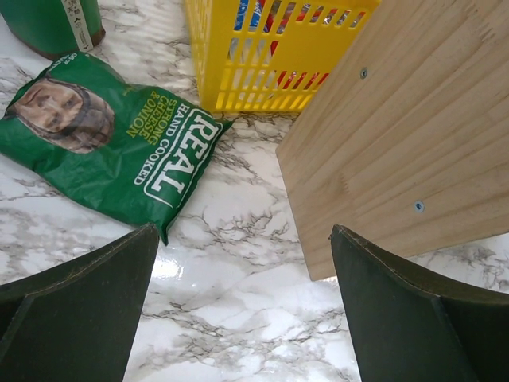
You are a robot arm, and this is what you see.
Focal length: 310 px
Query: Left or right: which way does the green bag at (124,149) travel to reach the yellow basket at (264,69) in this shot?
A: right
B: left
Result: A
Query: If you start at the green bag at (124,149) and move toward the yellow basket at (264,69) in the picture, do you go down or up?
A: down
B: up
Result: B
